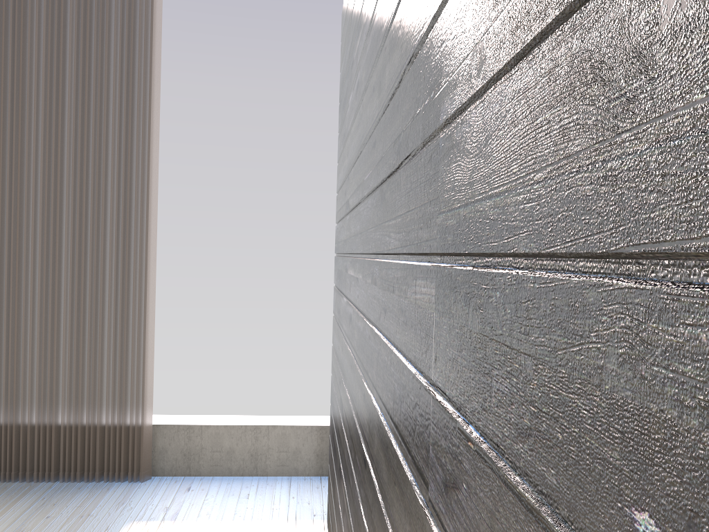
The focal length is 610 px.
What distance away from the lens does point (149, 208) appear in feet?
9.74

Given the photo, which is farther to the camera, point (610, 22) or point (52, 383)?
point (52, 383)

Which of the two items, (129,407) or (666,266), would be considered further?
(129,407)

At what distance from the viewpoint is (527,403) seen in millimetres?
353

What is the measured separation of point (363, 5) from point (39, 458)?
2630 mm

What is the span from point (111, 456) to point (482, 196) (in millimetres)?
2986

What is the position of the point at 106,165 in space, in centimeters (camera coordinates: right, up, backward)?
(-119, 48, -295)

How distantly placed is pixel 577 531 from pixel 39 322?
3093mm

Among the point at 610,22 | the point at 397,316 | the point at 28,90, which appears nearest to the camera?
the point at 610,22

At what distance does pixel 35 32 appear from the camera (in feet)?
9.54

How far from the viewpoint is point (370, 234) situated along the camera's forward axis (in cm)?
121

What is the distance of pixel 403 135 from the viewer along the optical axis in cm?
84

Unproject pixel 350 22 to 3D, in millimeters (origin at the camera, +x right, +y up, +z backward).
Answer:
(-12, 797, -2012)

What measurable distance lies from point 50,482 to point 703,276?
333 centimetres

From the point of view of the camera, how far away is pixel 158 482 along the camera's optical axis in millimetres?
2996

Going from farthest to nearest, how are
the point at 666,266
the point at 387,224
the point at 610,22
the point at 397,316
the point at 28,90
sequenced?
1. the point at 28,90
2. the point at 387,224
3. the point at 397,316
4. the point at 610,22
5. the point at 666,266

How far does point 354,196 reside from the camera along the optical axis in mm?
1625

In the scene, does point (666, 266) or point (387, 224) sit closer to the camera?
point (666, 266)

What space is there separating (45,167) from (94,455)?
1.41 m

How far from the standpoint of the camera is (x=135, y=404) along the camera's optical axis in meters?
3.00

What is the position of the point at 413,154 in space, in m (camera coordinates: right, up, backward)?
(0.07, 0.14, -0.77)

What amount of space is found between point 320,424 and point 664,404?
304cm

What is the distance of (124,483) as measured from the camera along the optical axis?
2974mm
